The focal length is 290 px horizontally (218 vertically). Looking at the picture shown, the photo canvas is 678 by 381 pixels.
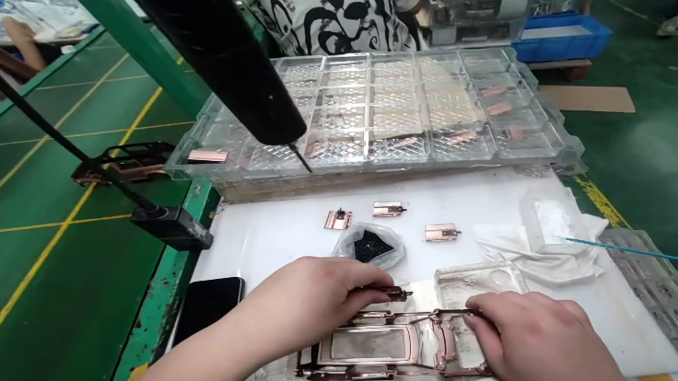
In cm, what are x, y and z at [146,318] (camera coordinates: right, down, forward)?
(-26.1, 23.4, 41.5)

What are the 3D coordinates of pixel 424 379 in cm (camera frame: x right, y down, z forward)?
(8.7, 26.6, 25.3)

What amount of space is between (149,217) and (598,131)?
217.9 centimetres

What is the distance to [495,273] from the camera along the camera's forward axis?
288 millimetres

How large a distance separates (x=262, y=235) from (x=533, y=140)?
0.453 meters

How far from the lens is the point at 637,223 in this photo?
1110 mm

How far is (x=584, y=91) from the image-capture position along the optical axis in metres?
1.733

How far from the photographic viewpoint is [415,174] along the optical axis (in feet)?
1.740

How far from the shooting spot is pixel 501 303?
0.213 meters

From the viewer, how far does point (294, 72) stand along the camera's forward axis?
2.209 ft

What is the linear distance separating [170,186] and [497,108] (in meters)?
0.643

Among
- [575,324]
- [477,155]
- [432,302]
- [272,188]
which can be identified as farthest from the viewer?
[272,188]

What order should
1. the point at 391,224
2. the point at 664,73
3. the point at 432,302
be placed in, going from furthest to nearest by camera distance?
the point at 664,73 > the point at 391,224 > the point at 432,302

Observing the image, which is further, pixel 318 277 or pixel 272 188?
pixel 272 188

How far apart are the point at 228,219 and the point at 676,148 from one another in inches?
90.85

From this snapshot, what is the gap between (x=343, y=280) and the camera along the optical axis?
8.99 inches

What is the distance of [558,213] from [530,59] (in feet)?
6.507

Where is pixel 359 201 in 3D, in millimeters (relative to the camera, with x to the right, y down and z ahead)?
(36, 25, 496)

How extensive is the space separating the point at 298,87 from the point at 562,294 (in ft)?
2.087

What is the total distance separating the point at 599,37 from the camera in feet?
5.808

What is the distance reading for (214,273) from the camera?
444 millimetres

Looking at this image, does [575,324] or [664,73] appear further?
[664,73]

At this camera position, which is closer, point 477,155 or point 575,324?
point 575,324
